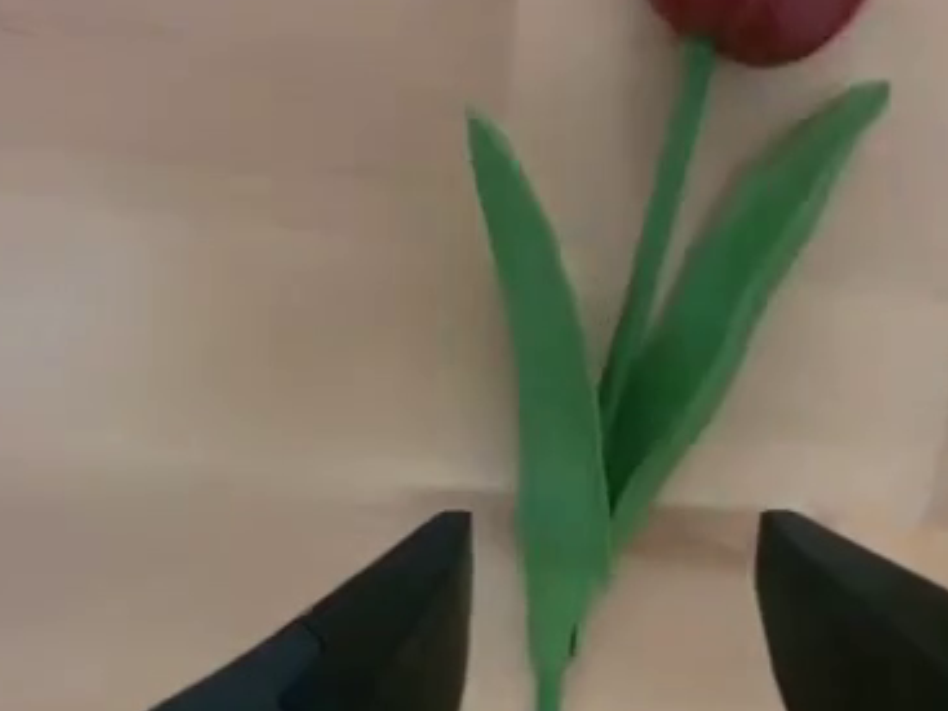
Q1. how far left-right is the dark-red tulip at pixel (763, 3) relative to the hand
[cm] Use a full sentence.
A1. Centering the tool tip on the dark-red tulip at pixel (763, 3) calls for a sideways translation of 2 cm to the right.

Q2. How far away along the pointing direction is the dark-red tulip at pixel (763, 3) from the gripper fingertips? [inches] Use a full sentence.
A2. The along-axis distance from the fingertips to the dark-red tulip at pixel (763, 3) works out to 2 in.

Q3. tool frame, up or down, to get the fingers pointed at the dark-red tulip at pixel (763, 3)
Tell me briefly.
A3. Move up.

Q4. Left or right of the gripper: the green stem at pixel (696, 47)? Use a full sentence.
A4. Horizontally, the green stem at pixel (696, 47) is offset from the gripper to the right.

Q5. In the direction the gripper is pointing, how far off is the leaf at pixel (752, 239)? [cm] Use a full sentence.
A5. In the pointing direction, the distance still to close between the jaws and the leaf at pixel (752, 239) is 5 cm.

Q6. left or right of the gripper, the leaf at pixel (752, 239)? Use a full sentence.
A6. To bring the tool in line with the leaf at pixel (752, 239), nudge it right.

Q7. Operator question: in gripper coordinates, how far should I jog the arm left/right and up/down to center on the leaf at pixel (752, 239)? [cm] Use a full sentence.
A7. Move the gripper 2 cm to the right and 3 cm up.

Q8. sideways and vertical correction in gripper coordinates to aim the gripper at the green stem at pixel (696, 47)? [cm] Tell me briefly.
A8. Shift 1 cm to the right and 6 cm up.

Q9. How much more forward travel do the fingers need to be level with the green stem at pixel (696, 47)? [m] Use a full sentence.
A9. The approach depth from the fingertips to the green stem at pixel (696, 47) is about 0.06 m.

